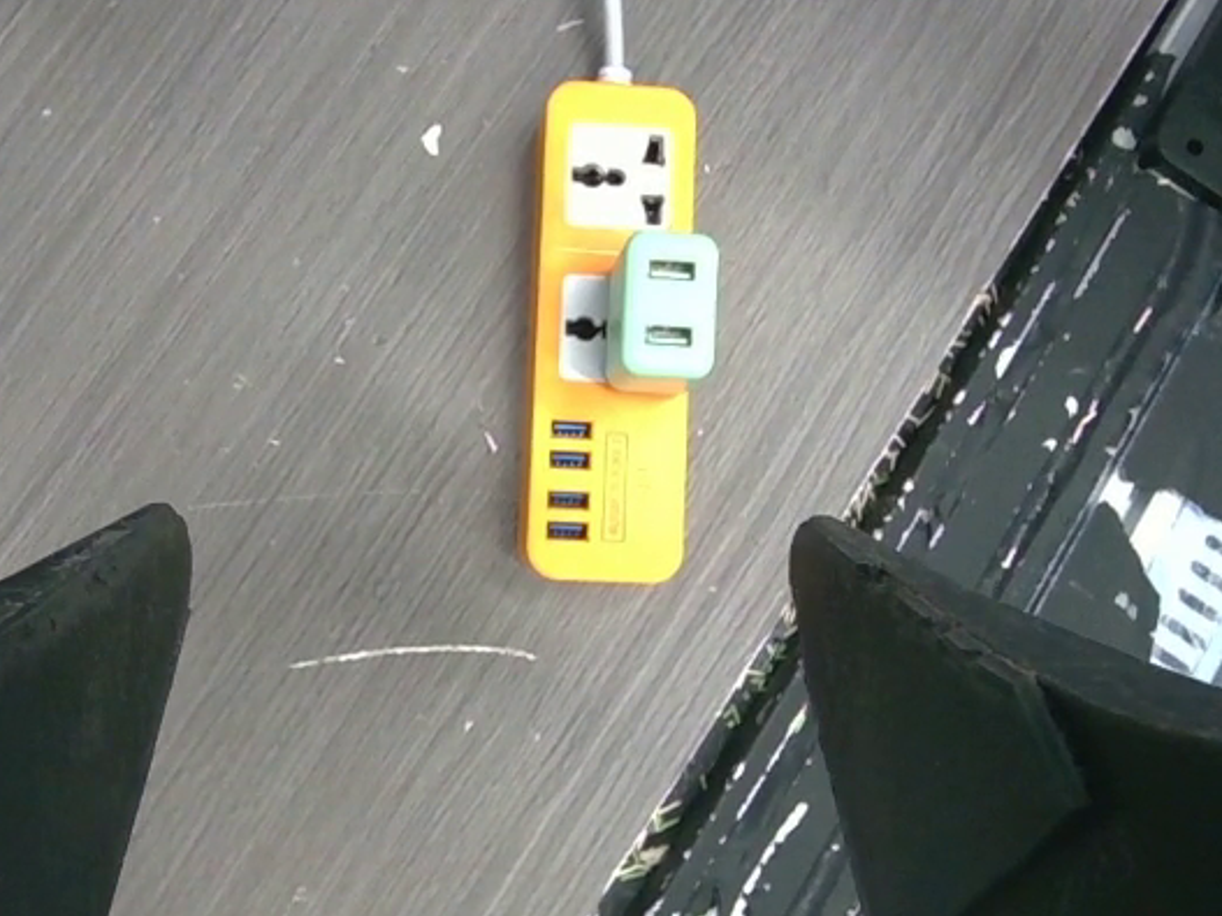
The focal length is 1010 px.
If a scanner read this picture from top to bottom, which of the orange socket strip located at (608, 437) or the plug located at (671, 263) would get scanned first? The plug
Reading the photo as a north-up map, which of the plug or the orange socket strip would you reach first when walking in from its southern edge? The orange socket strip
